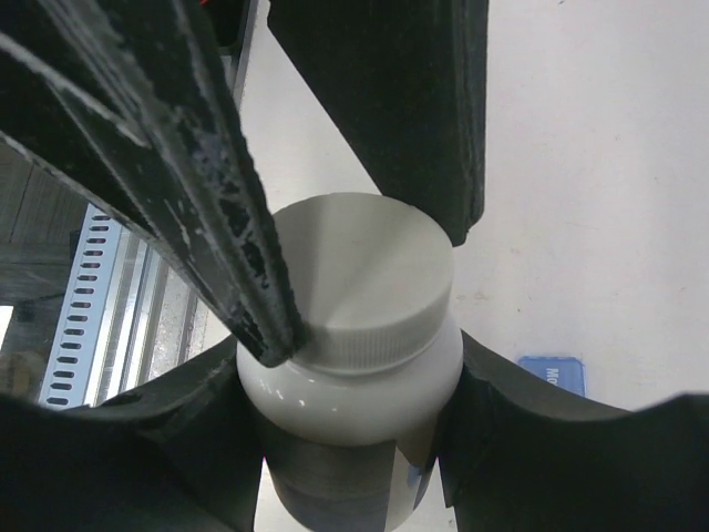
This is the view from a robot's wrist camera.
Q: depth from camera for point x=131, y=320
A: That's 34 centimetres.
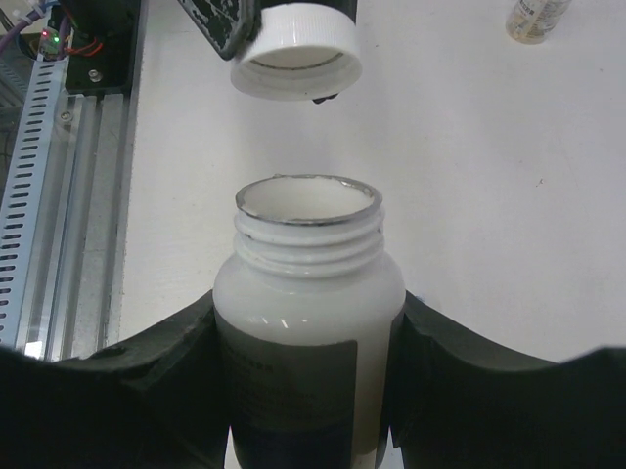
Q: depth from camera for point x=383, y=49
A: That's 44 centimetres.
